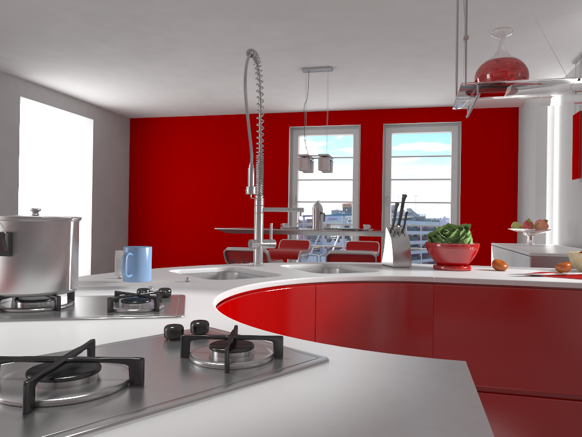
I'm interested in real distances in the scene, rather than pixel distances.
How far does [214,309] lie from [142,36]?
368cm

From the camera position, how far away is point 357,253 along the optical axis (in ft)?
12.8

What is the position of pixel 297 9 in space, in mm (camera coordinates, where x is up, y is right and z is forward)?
(1502, 47, 3625)

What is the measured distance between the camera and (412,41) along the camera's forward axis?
4227mm

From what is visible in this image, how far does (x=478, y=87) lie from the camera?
1987 millimetres

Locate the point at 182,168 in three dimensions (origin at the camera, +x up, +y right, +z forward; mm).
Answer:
(745, -1603, 7462)

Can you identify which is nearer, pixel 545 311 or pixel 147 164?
pixel 545 311

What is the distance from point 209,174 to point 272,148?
1.02 m

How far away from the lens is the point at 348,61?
4778mm

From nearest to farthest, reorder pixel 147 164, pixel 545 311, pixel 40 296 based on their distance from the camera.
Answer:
pixel 40 296 < pixel 545 311 < pixel 147 164

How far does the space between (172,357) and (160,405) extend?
7.5 inches

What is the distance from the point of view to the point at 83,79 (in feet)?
18.3

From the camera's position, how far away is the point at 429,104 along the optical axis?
6.47 metres

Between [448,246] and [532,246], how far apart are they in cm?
292

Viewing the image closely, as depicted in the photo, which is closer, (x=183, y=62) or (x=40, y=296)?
(x=40, y=296)

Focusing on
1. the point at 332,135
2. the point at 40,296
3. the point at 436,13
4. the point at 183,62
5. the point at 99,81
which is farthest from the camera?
the point at 332,135

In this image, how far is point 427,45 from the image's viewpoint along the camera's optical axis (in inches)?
170

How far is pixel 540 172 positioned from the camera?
214 inches

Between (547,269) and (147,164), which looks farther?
(147,164)

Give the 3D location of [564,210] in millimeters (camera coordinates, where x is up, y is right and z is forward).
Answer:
(78, 2776, 5124)

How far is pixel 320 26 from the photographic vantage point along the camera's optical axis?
3.94 meters

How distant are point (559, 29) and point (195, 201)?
509 centimetres

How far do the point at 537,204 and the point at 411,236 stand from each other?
1.75 metres
